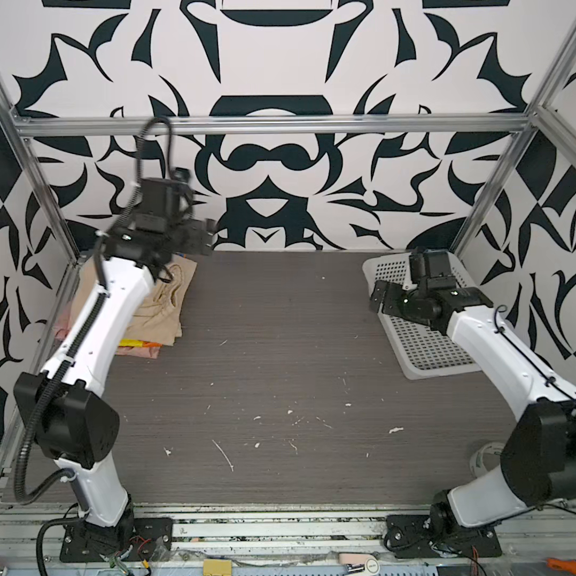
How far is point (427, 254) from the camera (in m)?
0.684
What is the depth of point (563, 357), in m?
0.869
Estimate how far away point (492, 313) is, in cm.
58.7
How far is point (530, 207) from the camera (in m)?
0.965
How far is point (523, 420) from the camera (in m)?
0.457
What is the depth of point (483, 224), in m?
1.166
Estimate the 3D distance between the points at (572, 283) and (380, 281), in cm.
40.8
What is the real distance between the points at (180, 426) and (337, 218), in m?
0.733
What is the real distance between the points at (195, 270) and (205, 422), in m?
0.411
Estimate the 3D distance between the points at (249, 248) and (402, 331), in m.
0.516
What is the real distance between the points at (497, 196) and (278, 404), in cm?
81.7
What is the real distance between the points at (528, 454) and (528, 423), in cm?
3.8
